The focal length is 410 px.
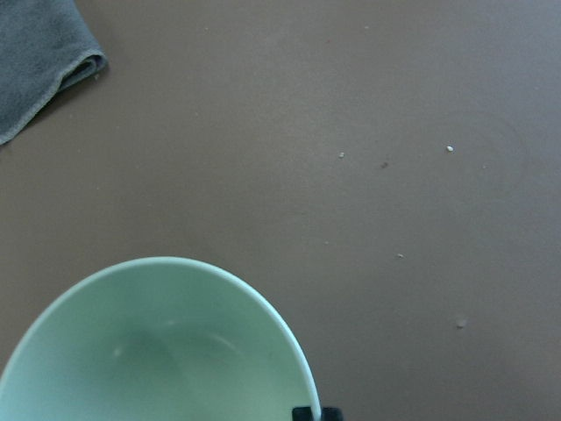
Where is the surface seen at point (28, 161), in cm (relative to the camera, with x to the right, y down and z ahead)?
(-17.8, -3.3, 28.4)

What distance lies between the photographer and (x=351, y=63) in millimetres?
264

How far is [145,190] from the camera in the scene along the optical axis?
0.259 meters

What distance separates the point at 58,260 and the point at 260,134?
0.490ft

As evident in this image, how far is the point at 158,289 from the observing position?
19.5 centimetres

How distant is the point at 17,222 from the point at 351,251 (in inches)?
8.64

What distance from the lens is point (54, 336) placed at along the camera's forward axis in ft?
0.584

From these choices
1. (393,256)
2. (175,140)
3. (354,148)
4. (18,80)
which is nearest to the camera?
(393,256)

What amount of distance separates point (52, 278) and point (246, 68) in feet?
0.604

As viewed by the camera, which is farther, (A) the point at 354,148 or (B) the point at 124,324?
(A) the point at 354,148

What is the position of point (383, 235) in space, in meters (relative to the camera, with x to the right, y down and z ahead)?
(0.056, 0.014, 0.223)

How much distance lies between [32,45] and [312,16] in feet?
0.700

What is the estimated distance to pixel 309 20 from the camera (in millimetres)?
281

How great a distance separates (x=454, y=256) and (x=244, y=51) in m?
0.192

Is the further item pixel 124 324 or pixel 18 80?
pixel 18 80

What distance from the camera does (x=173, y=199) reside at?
0.253m

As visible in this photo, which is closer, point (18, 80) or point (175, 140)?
point (175, 140)

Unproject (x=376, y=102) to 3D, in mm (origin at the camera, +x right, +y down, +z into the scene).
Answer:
(59, -66, 251)

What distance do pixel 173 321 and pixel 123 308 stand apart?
0.026 meters

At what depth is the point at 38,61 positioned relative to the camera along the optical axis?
0.989ft

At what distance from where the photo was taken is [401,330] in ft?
0.673

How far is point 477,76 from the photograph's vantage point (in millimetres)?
244

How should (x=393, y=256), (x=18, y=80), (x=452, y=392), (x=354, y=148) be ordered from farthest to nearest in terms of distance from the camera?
(x=18, y=80) > (x=354, y=148) > (x=393, y=256) > (x=452, y=392)
